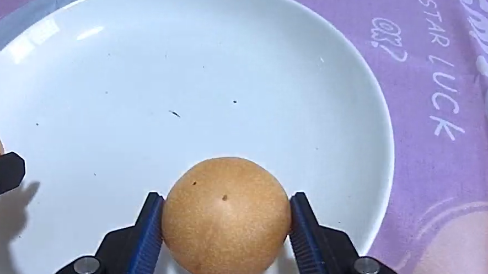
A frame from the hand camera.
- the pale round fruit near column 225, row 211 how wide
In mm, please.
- 41mm.
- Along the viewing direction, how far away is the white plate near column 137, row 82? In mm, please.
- 220mm.
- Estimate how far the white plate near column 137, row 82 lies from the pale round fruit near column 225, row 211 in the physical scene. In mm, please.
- 143mm.
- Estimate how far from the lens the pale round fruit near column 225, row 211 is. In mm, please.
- 100mm.
